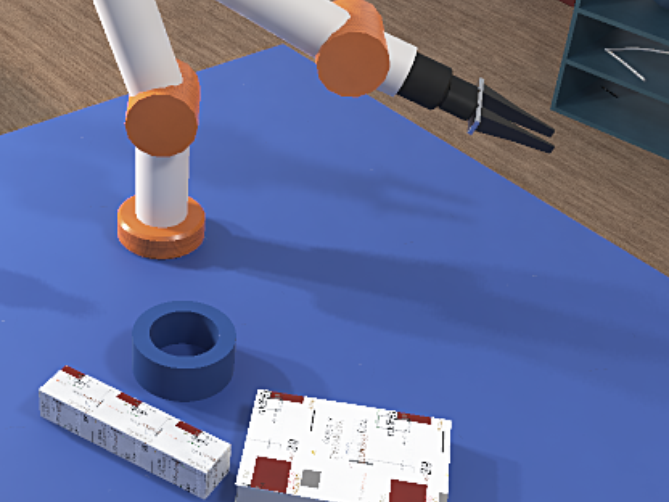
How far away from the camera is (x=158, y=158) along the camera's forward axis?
4.642 feet

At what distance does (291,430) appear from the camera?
4.020 ft

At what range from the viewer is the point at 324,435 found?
122.5cm

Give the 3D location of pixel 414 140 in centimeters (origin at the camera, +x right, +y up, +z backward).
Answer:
(11.4, 15.9, -176.7)

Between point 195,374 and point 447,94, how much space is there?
447mm

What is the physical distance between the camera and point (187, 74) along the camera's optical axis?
1408 millimetres

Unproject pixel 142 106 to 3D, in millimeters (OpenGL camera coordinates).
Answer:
(-218, 164, -1356)

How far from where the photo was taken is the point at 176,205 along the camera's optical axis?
1463 millimetres

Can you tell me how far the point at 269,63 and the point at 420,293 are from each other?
0.599 m

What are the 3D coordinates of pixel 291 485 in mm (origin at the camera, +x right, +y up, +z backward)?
(-41, -226, -1166)

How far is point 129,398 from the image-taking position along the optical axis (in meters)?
1.223

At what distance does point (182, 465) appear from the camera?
116.6 centimetres

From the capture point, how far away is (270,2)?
4.387ft

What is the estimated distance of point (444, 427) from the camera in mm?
1254
